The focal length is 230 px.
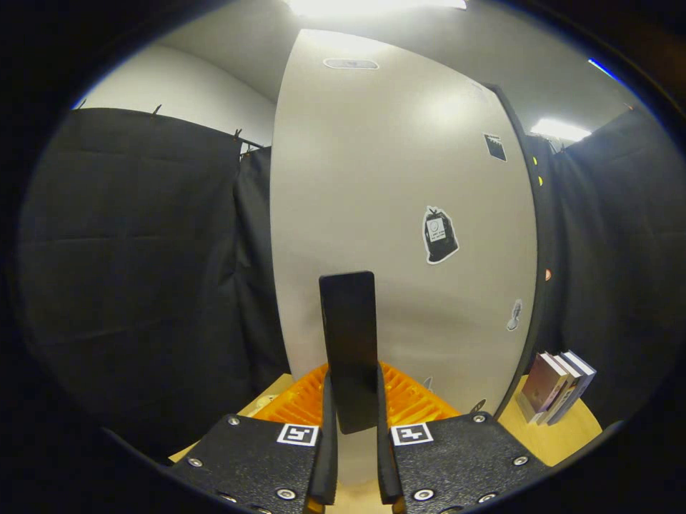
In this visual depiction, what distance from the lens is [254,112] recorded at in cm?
160.3

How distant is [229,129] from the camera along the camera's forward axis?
134.6 centimetres

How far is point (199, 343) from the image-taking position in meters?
0.83

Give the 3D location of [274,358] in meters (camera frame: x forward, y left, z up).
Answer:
(1.004, 0.340, -0.555)

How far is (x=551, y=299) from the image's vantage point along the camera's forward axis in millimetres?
690

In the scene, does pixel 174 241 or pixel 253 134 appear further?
pixel 253 134

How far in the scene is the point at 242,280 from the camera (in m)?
1.06

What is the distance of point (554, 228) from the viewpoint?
71.4 cm

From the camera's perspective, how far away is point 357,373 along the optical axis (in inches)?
4.71

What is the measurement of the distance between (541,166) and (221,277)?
1.69 metres

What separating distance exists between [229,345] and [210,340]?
0.10 meters

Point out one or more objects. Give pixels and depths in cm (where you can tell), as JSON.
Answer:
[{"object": "flat black slab", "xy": [349, 343], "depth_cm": 12.0}, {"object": "orange ribbed rack", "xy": [416, 403]}, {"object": "pale cabinet door", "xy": [391, 214]}, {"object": "wooden desk", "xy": [555, 435]}]

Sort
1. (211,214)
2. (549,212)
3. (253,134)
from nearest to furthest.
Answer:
(549,212)
(211,214)
(253,134)

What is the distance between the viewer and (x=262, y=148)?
1.26 metres

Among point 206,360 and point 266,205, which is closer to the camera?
point 206,360

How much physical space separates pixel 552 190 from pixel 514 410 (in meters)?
1.05

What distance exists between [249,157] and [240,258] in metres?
0.72

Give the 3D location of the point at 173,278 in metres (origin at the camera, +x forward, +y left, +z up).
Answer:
(0.803, 0.727, -0.095)
